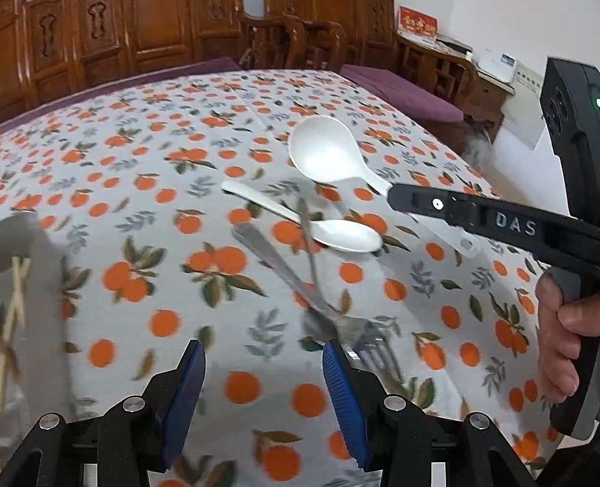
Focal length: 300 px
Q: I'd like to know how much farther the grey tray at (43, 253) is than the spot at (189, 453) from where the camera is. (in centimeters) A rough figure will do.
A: around 3 cm
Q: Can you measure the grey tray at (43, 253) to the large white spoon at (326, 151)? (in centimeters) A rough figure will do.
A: around 23 cm
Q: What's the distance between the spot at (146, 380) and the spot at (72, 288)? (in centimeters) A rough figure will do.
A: around 10 cm
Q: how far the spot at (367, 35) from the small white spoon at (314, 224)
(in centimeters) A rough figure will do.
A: around 145 cm
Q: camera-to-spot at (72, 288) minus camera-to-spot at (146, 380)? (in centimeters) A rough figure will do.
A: around 3 cm
